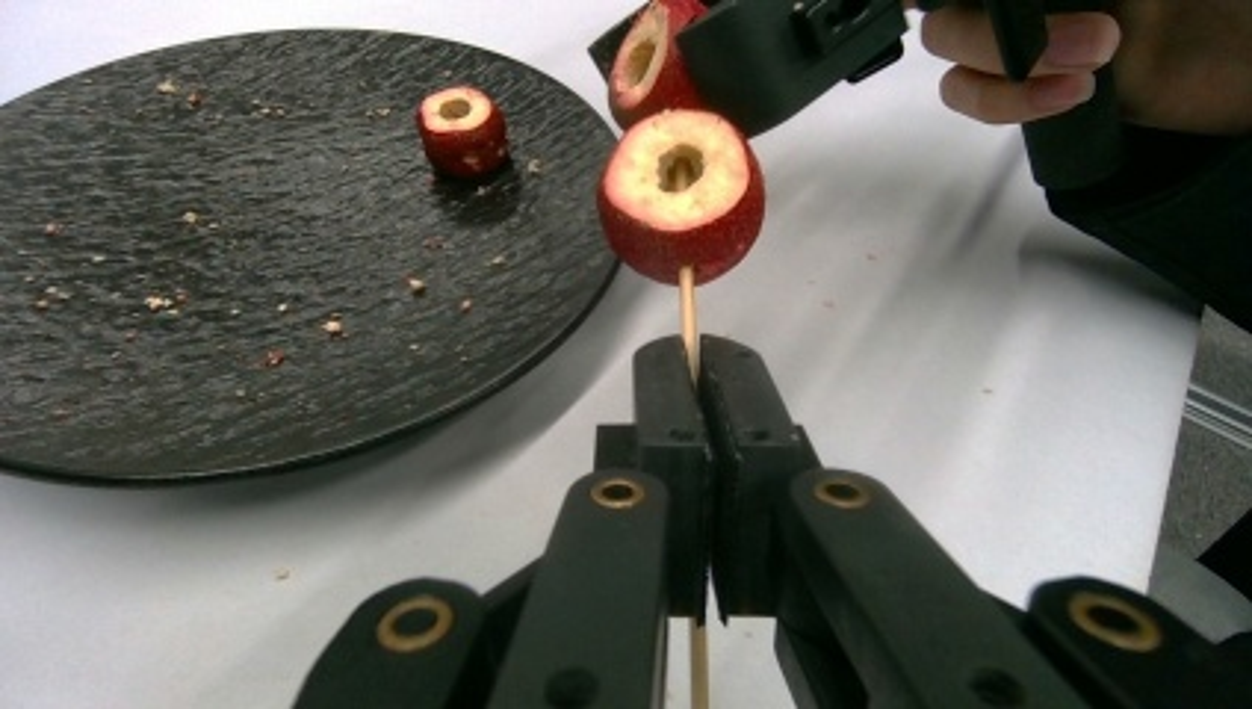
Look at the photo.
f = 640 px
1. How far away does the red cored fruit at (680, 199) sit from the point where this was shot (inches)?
Estimated at 3.8 inches.
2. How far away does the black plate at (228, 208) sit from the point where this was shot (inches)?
Estimated at 8.0 inches.
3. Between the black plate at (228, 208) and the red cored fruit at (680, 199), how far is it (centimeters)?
~17.5 centimeters
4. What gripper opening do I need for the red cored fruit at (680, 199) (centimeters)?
Around 2.6 centimeters, I'd say.
